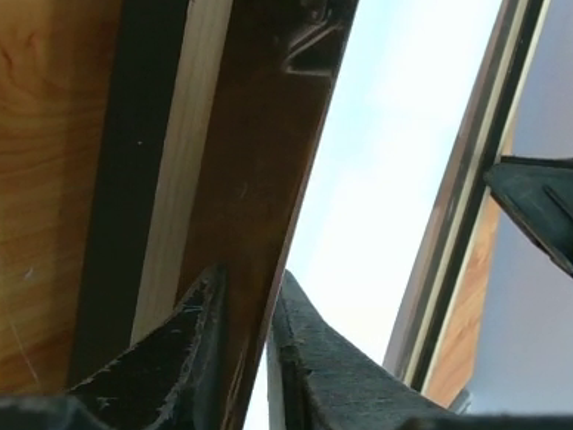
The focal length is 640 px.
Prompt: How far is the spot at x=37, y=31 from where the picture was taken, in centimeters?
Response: 16.7 centimeters

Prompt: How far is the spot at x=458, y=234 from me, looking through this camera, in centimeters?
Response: 44.0 centimeters

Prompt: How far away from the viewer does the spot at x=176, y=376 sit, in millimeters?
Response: 85 millimeters

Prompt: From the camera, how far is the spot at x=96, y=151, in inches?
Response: 7.6 inches

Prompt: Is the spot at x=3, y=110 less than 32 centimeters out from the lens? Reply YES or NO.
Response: YES

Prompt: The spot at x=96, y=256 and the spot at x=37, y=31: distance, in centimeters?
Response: 6.2 centimeters

